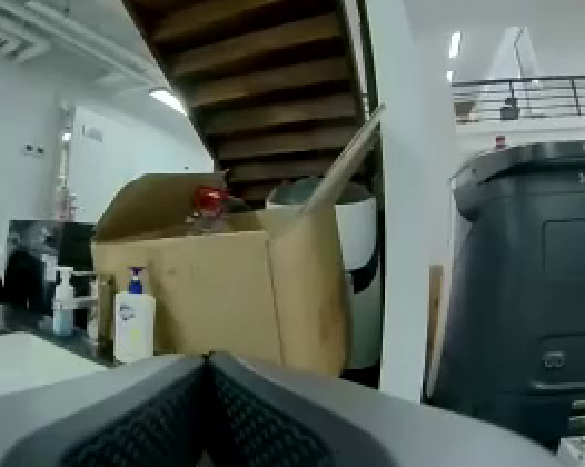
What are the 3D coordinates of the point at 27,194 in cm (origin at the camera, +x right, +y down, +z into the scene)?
(-214.8, -28.2, 220.2)

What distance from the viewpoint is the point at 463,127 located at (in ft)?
17.804

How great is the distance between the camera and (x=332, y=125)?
237.8 cm

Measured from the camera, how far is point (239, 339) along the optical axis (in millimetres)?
613

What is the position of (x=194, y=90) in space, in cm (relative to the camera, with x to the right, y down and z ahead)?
(-68.0, -103.8, 221.2)

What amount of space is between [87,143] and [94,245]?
8.376 feet

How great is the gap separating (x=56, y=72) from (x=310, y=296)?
3.114 m

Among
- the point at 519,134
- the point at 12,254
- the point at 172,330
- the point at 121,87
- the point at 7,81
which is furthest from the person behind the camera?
the point at 519,134

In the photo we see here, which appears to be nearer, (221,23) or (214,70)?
(221,23)

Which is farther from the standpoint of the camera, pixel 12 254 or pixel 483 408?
pixel 12 254

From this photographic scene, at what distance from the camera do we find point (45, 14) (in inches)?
62.16

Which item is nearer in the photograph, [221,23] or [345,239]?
[345,239]

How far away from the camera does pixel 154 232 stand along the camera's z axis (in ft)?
3.329

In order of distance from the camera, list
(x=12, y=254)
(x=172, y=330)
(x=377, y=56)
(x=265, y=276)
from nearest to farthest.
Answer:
(x=265, y=276) → (x=172, y=330) → (x=377, y=56) → (x=12, y=254)

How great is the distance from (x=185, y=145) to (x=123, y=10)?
2324 mm

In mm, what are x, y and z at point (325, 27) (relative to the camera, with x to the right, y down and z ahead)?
(226, -1131, 1701)

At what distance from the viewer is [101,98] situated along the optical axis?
280.8 centimetres

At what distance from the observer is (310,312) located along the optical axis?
671mm

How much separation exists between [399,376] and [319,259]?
1.051ft

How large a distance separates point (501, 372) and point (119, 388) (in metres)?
0.911

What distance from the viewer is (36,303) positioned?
1167mm

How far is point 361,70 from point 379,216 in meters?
0.976

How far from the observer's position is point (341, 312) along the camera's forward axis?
3.047ft
